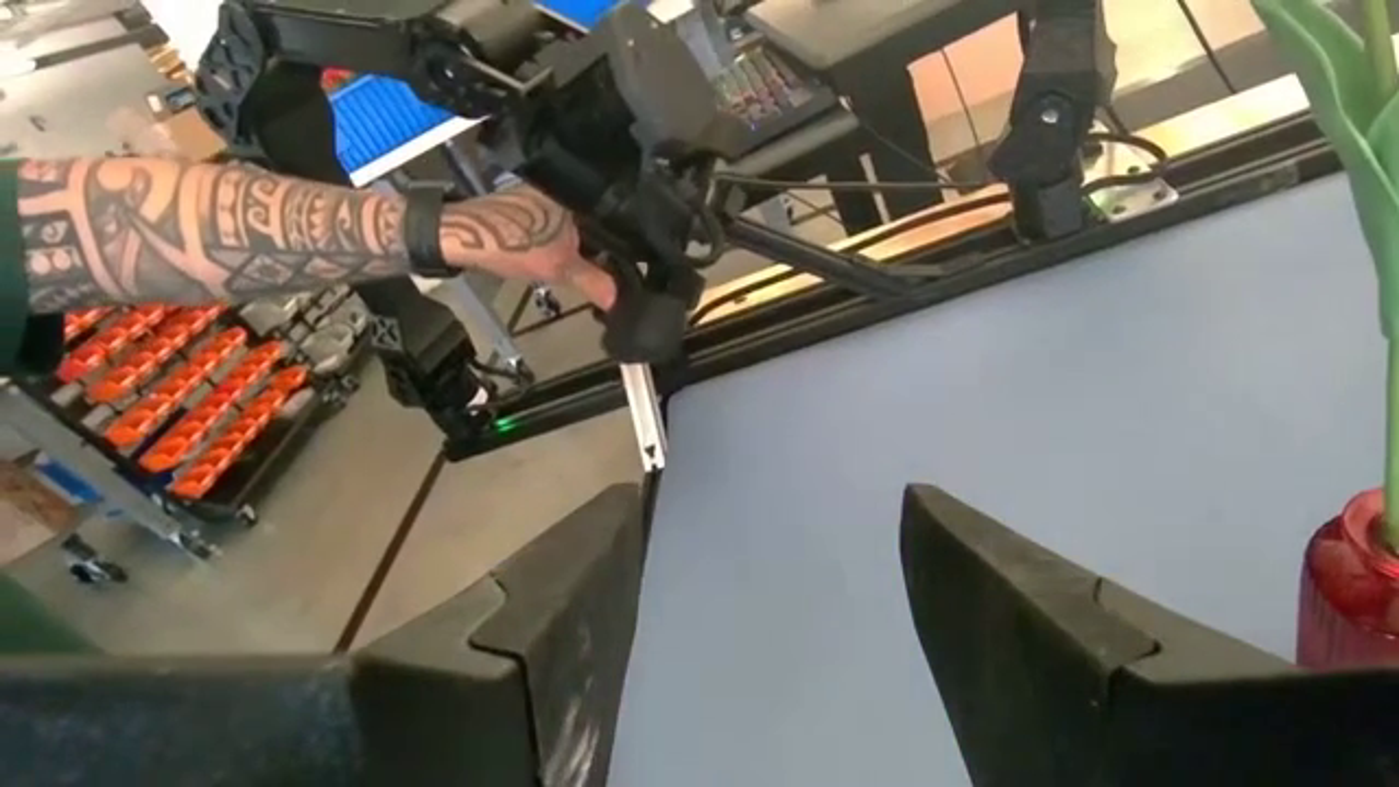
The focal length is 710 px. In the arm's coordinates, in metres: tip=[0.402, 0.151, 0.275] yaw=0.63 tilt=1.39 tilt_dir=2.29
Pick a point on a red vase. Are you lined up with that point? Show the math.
Red vase: pixel (1347, 613)
Where the gripper would land, going straight down: below the picture
Gap right in the picture: about 0.121 m
Gap up in the picture: about 0.065 m
Picture right, in the arm's axes = (cos(yaw), sin(yaw)) = (cos(0.63), sin(0.63)) = (0.808, 0.589)
Picture up, in the arm's axes = (-sin(yaw), cos(yaw)) = (-0.589, 0.808)
Move = gap right * picture right + gap up * picture up = 0.121 * (0.808, 0.589) + 0.065 * (-0.589, 0.808) = (0.059, 0.124) m
New position = tip + move = (0.402, 0.151) + (0.059, 0.124) = (0.461, 0.275) m
Distance to move = sqrt(0.059^2 + 0.124^2) = 0.137 m
Lined up (within 0.02 m)? 0.137 >= 0.02, so no
